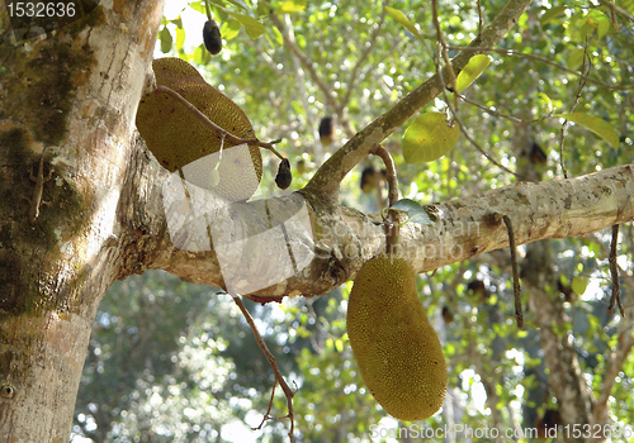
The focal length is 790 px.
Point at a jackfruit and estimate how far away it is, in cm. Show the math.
Pixel: (396, 341)
Endpoints: (372, 258), (417, 419)
Span in pixels = sqrt((417 - 372)**2 + (419 - 258)**2) = 167 px
Real span ~ 36.2 cm
Depth = focal length * real span / span in pixels = 790 * 36.2 / 167 = 171.2 cm
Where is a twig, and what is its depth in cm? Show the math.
Pixel: (575, 104)
Endpoints: (563, 176), (586, 33)
Span in pixels = sqrt((586 - 563)**2 + (176 - 33)**2) = 145 px
Real span ~ 35.2 cm
Depth = focal length * real span / span in pixels = 790 * 35.2 / 145 = 191.8 cm
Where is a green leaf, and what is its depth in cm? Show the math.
Pixel: (594, 127)
Endpoints: (556, 114), (618, 138)
Span in pixels = sqrt((618 - 556)**2 + (138 - 114)**2) = 66 px
Real span ~ 14.3 cm
Depth = focal length * real span / span in pixels = 790 * 14.3 / 66 = 171.2 cm
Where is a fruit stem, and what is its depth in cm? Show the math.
Pixel: (213, 124)
Endpoints: (156, 87), (282, 158)
Span in pixels = sqrt((282 - 156)**2 + (158 - 87)**2) = 145 px
Real span ~ 27.2 cm
Depth = focal length * real span / span in pixels = 790 * 27.2 / 145 = 148.2 cm
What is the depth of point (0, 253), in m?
1.186
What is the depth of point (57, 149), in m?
1.263
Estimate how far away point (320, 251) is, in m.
1.591
